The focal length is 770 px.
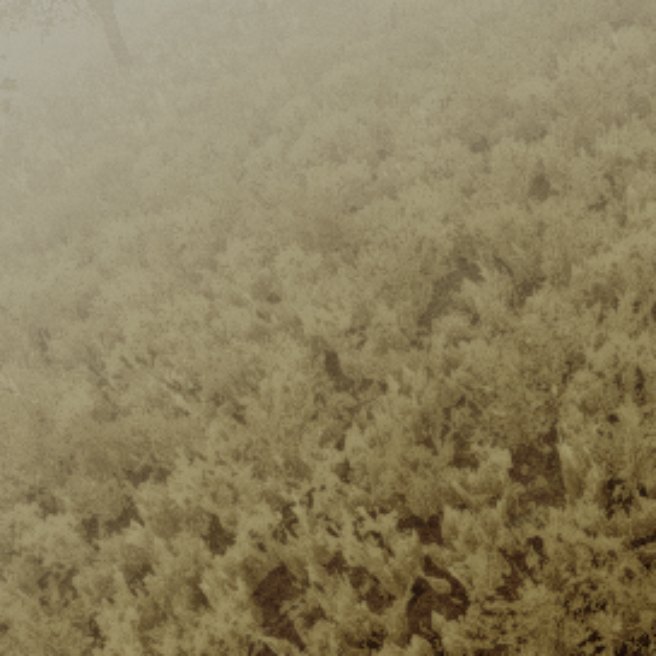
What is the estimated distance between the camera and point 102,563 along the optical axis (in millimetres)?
5378

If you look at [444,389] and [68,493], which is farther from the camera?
[68,493]

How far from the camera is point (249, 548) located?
4696mm

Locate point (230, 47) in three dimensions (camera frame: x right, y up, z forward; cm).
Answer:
(-154, 453, 1313)

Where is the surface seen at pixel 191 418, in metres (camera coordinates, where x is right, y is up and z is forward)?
(-1.04, -0.73, 6.07)

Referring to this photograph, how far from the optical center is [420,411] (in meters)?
5.19

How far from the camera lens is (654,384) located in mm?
4583

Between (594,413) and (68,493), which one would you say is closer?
(594,413)

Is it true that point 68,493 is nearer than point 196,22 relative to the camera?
Yes

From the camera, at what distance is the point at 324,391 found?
5.71 metres

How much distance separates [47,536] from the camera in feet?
18.9

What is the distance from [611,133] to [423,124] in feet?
7.76

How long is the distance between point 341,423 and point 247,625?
180 cm

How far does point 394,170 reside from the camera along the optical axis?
27.0ft

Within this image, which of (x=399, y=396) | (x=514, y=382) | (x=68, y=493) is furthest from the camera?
(x=68, y=493)

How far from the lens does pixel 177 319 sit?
6.97m

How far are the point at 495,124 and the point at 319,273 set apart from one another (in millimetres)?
2732

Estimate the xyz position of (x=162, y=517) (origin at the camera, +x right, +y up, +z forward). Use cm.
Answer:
(-114, -134, 542)

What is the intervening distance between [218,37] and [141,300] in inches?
335

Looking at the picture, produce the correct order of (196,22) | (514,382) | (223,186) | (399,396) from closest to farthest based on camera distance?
1. (514,382)
2. (399,396)
3. (223,186)
4. (196,22)

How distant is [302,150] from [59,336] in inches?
127

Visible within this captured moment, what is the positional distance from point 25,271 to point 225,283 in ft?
10.6

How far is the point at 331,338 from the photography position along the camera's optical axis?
20.1ft
